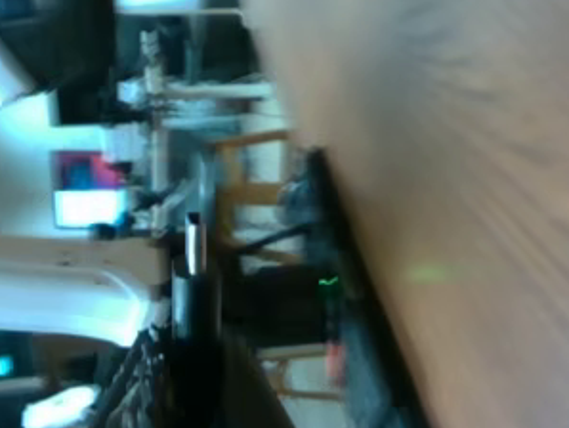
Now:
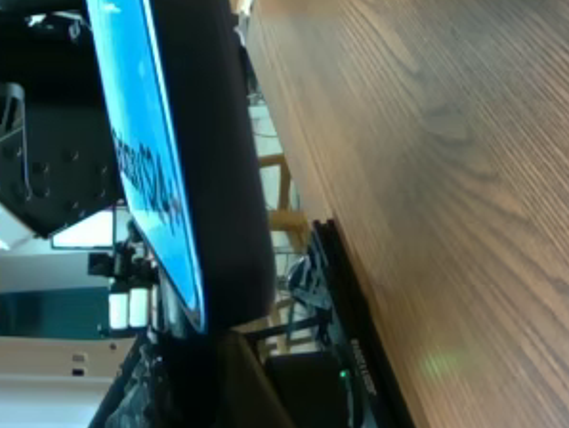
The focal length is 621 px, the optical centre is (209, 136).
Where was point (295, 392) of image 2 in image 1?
[278, 302]
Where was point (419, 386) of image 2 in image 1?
[398, 290]
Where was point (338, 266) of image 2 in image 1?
[325, 191]
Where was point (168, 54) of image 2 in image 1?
moved
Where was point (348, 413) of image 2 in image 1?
[327, 318]
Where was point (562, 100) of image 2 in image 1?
out of view
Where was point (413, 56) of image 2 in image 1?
out of view
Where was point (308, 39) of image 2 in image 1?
out of view
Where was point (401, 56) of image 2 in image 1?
out of view
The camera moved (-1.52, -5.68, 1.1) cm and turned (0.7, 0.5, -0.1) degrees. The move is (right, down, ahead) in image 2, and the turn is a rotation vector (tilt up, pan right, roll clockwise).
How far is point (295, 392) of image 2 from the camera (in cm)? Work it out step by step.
Same point in image 1: (278, 302)
Lens distortion: small
Corrected for the turn = (278, 302) rotated by (-0.7, -0.5, 0.1) degrees = (272, 310)
Parallax in y = 310 − 392 = -82 px
Pixels from centre = 310 − 136 = 174 px
Depth = (focal length × move down − pixels from centre × move ahead) ÷ parallax = (621 × (-5.68) − 174 × 1.1) ÷ (-82) = (-3527.28 − 191.4) ÷ (-82) = -3718.68 ÷ (-82) = 45.3 cm
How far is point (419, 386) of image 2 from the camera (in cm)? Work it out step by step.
Same point in image 1: (398, 290)
Lens distortion: small
Corrected for the turn = (398, 290) rotated by (-0.7, -0.5, 0.1) degrees = (392, 298)
Parallax in y = 298 − 386 = -88 px
Pixels from centre = 298 − 136 = 162 px
Depth = (focal length × move down − pixels from centre × move ahead) ÷ parallax = (621 × (-5.68) − 162 × 1.1) ÷ (-88) = (-3527.28 − 178.2) ÷ (-88) = -3705.48 ÷ (-88) = 42.1 cm
